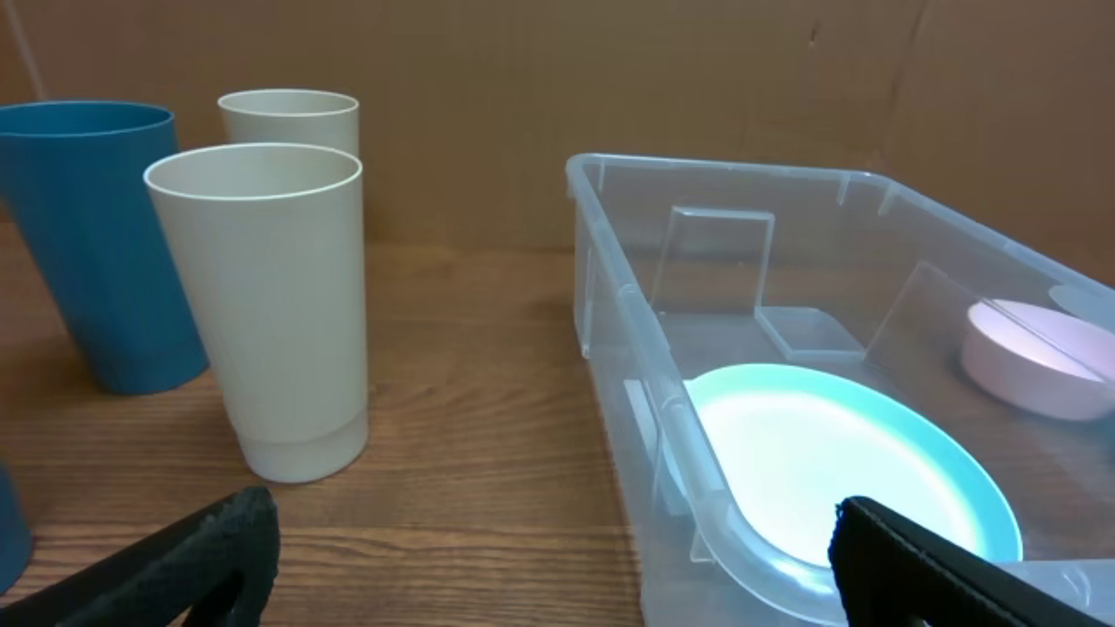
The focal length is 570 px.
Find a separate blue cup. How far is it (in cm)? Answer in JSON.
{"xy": [79, 147], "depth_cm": 27.8}
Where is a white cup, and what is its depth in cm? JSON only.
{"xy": [256, 201], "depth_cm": 22.3}
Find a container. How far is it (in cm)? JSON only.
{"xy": [756, 263], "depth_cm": 49.6}
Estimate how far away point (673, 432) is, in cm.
18.0
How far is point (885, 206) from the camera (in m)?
0.47
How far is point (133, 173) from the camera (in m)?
0.30
